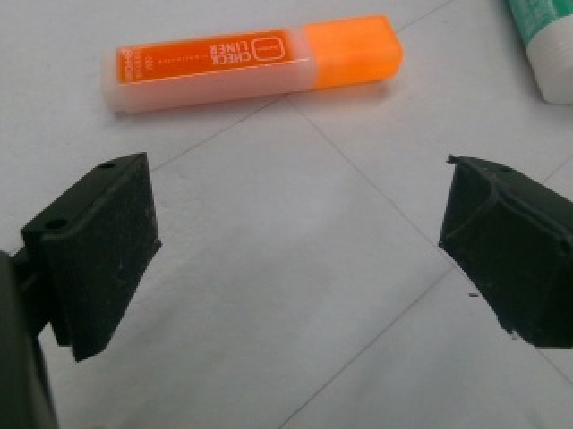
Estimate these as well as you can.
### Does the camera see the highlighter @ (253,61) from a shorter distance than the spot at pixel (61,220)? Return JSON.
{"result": false}

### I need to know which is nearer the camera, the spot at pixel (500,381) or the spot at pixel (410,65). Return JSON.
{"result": "spot at pixel (500,381)"}

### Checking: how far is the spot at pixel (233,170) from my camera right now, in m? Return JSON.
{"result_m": 0.14}

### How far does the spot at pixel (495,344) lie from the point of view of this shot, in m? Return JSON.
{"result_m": 0.12}

